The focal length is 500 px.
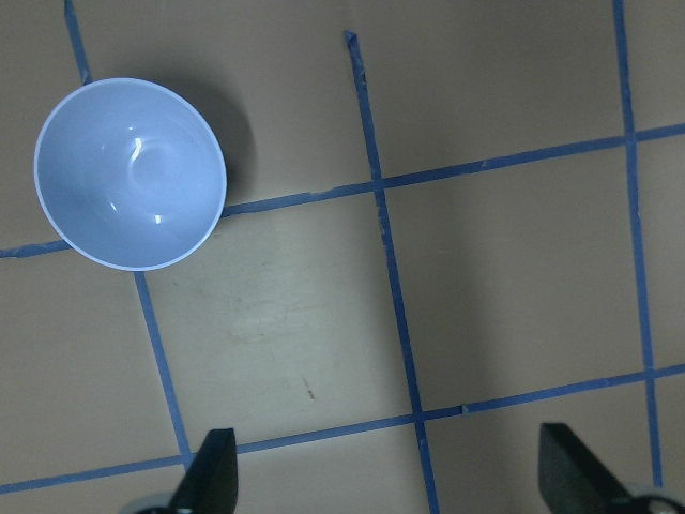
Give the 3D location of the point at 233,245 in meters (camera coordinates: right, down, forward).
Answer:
(-0.106, -0.013, 0.472)

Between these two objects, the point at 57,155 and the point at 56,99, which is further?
the point at 56,99

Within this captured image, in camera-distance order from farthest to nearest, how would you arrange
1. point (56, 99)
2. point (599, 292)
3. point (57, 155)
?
point (599, 292)
point (56, 99)
point (57, 155)

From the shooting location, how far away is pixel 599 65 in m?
0.454

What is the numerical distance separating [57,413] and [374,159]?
40.1cm

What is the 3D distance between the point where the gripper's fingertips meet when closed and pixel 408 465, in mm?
392

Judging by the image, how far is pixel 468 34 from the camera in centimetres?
44.7

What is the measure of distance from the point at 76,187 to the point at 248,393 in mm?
247

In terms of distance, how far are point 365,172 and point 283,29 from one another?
0.479 feet

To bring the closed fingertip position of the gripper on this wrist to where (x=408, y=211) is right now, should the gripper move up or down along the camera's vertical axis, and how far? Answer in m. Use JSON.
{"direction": "up", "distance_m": 0.103}

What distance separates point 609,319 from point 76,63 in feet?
1.830

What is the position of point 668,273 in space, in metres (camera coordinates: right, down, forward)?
(0.318, 0.014, 0.487)

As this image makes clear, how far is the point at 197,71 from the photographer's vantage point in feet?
1.460

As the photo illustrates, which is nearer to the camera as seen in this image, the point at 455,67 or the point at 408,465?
the point at 455,67

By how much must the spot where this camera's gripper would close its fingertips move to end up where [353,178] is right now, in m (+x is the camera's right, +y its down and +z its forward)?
(-0.005, -0.133, 0.305)

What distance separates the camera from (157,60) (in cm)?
44.3

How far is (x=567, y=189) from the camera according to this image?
1.550 ft

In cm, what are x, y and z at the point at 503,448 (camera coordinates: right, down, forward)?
(16.5, 19.7, 51.6)

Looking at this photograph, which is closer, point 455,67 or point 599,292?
point 455,67

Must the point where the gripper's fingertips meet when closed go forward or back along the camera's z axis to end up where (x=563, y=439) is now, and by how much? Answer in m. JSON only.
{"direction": "back", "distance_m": 0.028}

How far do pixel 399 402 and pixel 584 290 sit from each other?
215 mm

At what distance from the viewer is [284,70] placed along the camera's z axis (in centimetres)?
44.7

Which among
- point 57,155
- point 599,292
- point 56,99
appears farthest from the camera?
point 599,292

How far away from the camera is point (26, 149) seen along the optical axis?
1.475 feet

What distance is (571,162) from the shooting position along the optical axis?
0.468 m

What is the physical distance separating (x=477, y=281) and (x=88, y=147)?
0.373 m

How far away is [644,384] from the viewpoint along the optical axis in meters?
0.508
